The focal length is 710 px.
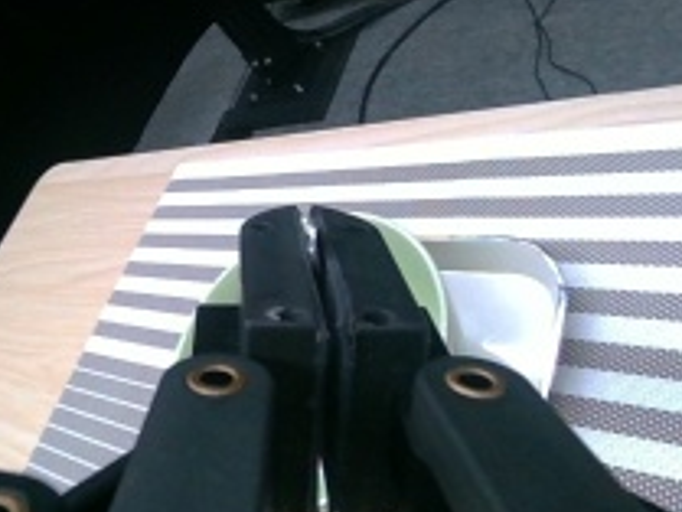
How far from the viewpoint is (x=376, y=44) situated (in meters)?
1.561

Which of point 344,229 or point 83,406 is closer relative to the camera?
point 344,229

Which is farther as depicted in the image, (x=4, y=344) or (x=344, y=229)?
(x=4, y=344)

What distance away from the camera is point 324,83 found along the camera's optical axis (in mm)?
1567

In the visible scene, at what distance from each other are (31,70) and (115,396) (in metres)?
1.005

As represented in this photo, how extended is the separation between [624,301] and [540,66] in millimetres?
1077

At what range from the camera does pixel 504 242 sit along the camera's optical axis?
31.2 cm

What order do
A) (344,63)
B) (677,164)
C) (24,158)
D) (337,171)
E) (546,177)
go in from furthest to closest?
(344,63), (24,158), (337,171), (546,177), (677,164)

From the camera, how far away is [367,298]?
3.29 inches

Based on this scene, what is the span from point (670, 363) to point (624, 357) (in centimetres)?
1.5

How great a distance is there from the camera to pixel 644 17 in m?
1.220

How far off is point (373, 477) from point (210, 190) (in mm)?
400

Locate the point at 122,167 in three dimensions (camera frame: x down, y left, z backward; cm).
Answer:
(-7.0, 17.5, -54.5)

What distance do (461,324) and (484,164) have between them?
0.289ft

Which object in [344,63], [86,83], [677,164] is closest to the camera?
[677,164]

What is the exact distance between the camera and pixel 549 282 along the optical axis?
300mm

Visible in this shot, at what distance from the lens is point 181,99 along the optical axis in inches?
62.70

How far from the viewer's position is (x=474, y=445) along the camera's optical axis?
64 millimetres

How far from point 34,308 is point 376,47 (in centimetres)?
120.1

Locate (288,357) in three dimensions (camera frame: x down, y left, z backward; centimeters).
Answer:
(1.1, 0.6, -7.9)

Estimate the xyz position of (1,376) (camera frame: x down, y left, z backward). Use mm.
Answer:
(87, 241, -480)

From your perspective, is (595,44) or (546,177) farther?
(595,44)

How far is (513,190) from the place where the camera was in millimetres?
343
